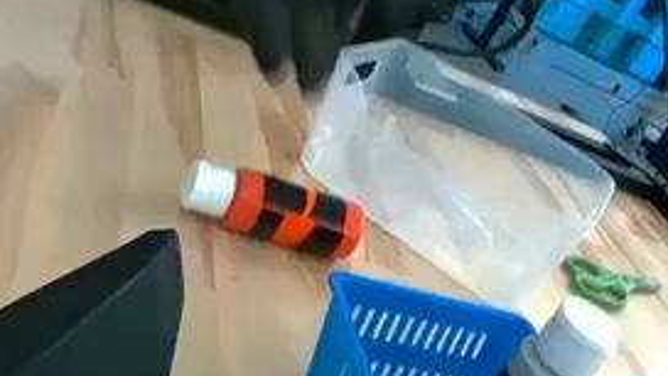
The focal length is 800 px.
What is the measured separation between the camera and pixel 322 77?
0.395m

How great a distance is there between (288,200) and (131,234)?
0.272 feet

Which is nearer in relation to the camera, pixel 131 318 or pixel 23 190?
pixel 131 318

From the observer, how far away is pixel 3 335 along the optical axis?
0.076 metres

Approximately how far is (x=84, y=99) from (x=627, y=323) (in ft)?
1.335

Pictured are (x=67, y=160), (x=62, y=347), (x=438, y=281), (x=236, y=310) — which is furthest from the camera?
(x=438, y=281)

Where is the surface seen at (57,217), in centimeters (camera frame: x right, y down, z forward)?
(-12.8, 1.3, 38.3)

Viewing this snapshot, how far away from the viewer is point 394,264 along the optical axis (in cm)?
49.5

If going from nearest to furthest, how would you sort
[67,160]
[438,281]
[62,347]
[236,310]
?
[62,347], [236,310], [67,160], [438,281]

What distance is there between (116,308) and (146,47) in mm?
525

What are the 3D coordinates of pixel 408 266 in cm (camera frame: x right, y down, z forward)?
(4.7, 4.8, 50.0)

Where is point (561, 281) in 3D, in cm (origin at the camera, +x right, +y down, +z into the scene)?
(16.9, 6.9, 59.0)

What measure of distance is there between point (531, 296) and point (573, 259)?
0.320 ft

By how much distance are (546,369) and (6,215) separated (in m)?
0.243

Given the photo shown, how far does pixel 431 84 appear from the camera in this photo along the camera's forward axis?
0.737 m

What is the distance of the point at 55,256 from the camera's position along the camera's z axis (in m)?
0.360

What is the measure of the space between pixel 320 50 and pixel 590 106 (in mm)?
4862

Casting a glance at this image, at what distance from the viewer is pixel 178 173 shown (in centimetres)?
46.4

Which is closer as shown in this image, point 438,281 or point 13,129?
point 13,129

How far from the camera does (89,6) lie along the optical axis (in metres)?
0.602

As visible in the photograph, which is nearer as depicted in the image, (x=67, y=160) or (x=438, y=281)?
(x=67, y=160)

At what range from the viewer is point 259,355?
0.370m

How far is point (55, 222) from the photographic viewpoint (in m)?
0.379
